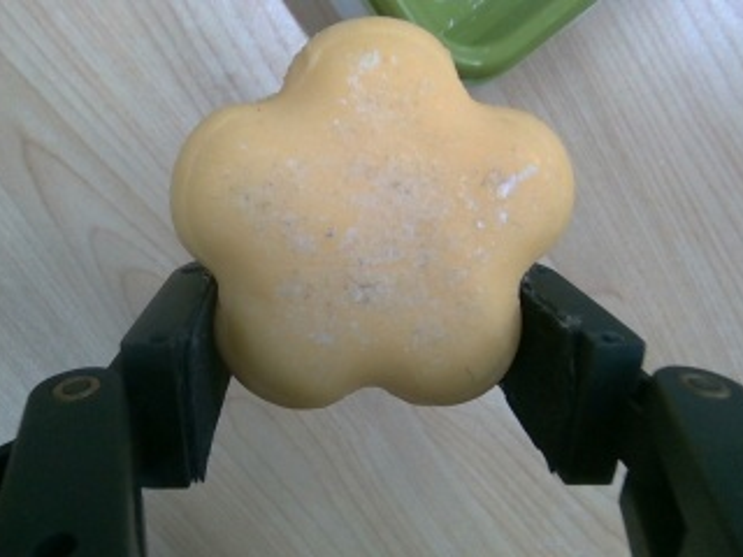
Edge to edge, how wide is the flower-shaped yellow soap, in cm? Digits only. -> 5.4
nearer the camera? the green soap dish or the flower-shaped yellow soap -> flower-shaped yellow soap
